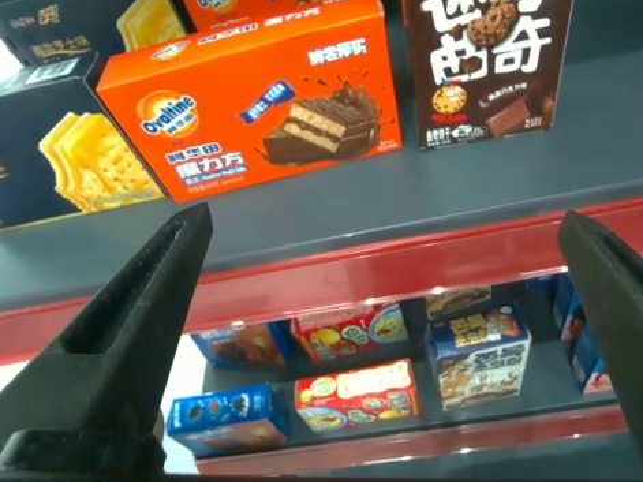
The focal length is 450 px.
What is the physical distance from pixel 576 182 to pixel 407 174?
4.15 inches

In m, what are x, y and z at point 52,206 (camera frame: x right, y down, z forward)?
(-0.213, -0.027, 0.365)

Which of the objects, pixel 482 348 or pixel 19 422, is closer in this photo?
pixel 19 422

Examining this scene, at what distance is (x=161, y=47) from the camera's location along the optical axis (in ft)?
0.920

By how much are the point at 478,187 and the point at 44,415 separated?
0.856 feet

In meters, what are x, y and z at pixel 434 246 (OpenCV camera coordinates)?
(0.070, 0.004, 0.269)

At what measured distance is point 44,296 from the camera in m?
0.318

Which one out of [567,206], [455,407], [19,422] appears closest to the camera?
[19,422]

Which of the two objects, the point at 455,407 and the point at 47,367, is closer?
the point at 47,367

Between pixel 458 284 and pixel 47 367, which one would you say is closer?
pixel 47 367

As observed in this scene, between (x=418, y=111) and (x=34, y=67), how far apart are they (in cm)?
25.1

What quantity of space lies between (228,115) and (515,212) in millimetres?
188

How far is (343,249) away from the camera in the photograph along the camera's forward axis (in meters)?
0.281

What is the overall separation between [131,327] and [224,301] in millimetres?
216

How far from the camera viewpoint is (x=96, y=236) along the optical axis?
1.139ft

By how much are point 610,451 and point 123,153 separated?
0.681 meters

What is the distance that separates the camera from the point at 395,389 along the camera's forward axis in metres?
0.539

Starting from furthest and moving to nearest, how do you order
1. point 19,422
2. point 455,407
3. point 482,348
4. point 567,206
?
point 455,407, point 482,348, point 567,206, point 19,422

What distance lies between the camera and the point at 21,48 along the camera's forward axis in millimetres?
443

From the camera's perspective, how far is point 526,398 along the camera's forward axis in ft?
1.873

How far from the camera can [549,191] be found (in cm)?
26.3

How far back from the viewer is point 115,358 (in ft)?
0.259

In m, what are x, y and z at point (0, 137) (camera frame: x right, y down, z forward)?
(-0.216, -0.070, 0.312)
